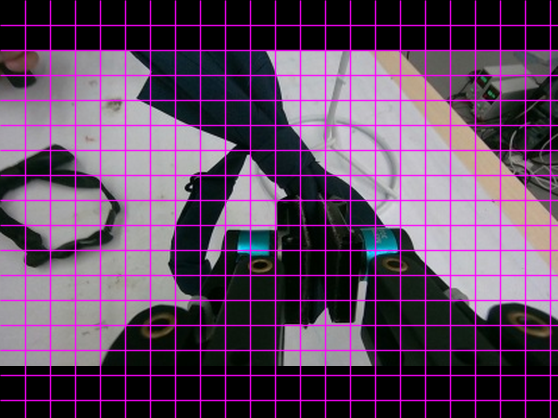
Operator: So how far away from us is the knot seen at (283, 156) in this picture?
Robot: 9.4 centimeters.
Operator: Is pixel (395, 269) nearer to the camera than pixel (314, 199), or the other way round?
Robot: Pixel (395, 269).
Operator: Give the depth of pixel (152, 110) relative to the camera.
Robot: 31.9 centimeters.
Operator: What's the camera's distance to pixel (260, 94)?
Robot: 9.2 centimeters.
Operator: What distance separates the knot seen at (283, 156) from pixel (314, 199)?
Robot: 1.7 centimeters.
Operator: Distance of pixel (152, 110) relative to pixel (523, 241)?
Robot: 38.1 centimeters.
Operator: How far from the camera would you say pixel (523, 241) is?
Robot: 25.1 centimeters.
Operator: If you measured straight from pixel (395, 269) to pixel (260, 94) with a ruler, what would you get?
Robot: 6.5 centimeters.
